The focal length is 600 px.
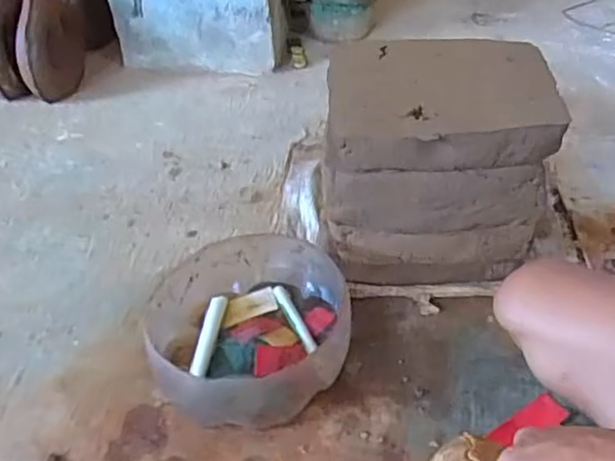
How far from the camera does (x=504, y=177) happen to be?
2.496 ft

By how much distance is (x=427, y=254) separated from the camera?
85.9cm

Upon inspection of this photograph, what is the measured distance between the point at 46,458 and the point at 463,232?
0.553 meters

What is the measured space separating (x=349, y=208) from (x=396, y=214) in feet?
0.204

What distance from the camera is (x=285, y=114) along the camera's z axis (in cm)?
134.2

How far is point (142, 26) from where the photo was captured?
4.689ft

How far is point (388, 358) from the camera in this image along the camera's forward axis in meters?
0.855

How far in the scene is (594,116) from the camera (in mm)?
1266

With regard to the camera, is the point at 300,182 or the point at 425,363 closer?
the point at 425,363

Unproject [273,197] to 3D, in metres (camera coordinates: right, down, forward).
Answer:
(-0.053, -0.063, 1.123)

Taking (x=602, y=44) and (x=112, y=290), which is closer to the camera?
(x=112, y=290)

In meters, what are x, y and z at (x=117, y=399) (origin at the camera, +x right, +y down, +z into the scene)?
(-0.221, 0.201, 0.845)

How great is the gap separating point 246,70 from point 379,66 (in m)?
0.728

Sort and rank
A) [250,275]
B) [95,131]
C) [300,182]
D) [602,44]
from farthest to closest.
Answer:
[602,44] → [95,131] → [300,182] → [250,275]

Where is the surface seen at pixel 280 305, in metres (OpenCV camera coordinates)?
(-0.029, 0.100, 0.880)

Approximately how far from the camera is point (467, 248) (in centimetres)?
83.7

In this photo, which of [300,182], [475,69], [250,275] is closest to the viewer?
[475,69]

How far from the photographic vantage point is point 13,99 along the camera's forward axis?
139.6 centimetres

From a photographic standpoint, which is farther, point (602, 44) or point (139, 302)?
point (602, 44)

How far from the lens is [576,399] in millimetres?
562

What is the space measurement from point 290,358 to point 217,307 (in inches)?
5.29

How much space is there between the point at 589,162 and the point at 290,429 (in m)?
0.771

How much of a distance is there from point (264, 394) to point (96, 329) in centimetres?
33.4
